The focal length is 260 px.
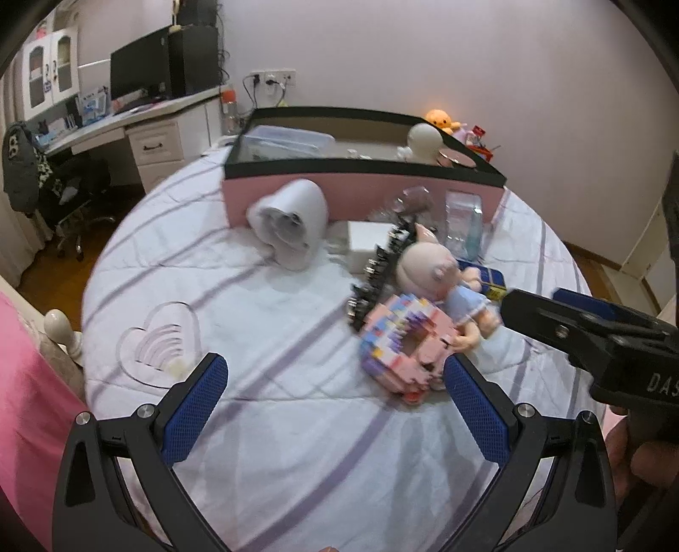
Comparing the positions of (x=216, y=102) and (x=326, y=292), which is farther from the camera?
(x=216, y=102)

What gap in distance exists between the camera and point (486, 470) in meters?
0.09

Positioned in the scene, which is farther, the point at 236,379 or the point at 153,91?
the point at 153,91

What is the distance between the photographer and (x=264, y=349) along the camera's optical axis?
13.9cm

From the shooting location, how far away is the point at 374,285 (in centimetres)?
16.0

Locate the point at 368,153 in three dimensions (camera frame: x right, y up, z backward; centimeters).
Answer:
(5.1, 18.2, -34.4)

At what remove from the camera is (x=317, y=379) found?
0.428ft

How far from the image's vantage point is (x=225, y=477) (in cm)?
8.9

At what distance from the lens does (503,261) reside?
211 millimetres

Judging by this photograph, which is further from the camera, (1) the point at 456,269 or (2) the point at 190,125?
(2) the point at 190,125

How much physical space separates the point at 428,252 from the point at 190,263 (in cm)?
16.8

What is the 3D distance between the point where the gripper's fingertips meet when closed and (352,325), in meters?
0.03

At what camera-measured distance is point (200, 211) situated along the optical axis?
0.23 metres

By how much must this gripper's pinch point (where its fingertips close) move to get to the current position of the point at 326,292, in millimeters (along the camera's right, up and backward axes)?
(-4, 26, -41)

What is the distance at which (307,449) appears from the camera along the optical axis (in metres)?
0.10

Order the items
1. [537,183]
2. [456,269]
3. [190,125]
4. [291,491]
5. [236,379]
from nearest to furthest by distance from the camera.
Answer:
[291,491] < [236,379] < [456,269] < [190,125] < [537,183]

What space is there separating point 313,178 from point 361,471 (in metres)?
0.20

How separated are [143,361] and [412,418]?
0.16m

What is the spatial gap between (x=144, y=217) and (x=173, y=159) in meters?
0.95

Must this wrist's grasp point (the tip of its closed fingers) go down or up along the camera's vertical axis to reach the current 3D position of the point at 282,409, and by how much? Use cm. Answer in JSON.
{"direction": "down", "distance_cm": 3.0}

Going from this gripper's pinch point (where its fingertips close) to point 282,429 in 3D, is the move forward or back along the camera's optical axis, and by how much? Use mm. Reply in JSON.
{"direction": "back", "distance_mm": 20}

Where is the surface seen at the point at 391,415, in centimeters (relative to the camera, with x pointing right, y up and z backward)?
(3.0, -6.9, -11.9)

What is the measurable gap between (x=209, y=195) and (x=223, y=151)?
0.14 metres

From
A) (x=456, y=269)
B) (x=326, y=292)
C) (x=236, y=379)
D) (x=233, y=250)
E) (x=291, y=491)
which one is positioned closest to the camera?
(x=291, y=491)

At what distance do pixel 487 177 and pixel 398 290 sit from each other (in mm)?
168

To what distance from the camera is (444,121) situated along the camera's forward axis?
100.5cm

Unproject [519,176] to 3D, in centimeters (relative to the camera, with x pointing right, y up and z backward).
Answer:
(119.3, 66.1, -126.8)
